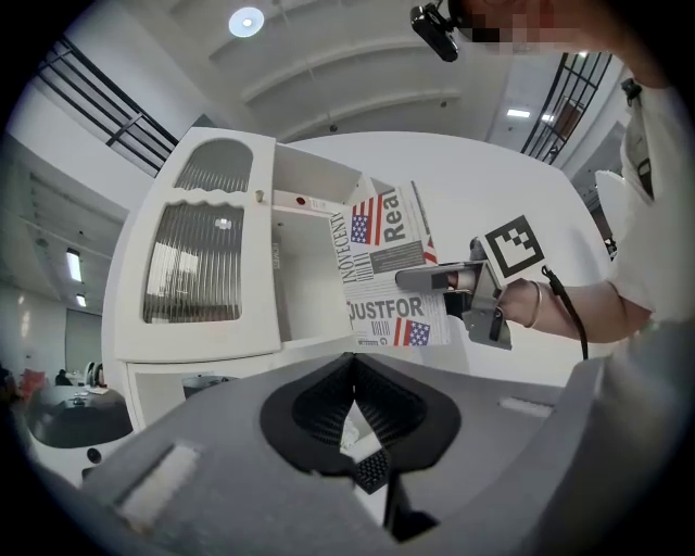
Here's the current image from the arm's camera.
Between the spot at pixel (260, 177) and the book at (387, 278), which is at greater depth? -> The spot at pixel (260, 177)
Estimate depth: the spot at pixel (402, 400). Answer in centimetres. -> Approx. 6.2 cm
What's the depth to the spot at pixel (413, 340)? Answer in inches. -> Approx. 10.3 in
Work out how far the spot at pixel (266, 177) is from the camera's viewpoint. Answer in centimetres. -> Approx. 36.7 cm
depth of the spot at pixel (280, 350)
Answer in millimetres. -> Approx. 259 mm
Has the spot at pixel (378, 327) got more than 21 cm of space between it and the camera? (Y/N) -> Y
